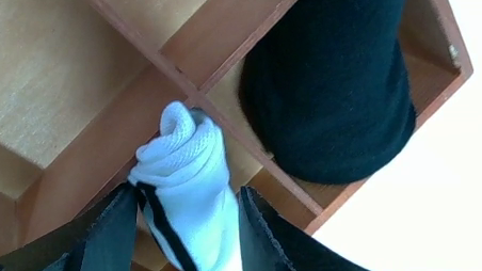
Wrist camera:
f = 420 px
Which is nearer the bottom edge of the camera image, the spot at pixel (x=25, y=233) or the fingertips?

the spot at pixel (x=25, y=233)

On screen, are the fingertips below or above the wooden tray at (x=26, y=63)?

below

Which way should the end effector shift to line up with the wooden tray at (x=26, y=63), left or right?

left

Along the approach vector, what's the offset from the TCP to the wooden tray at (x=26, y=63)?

~4cm

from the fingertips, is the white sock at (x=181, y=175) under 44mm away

yes

